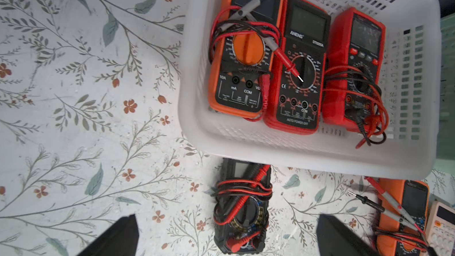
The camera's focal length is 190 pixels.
Ignoring sideways offset, the orange multimeter at <411, 192> is ahead of the fingertips along the gripper's pointing direction by 186 millimetres.
To line up with the orange multimeter at <411, 192>, the gripper must shift right.
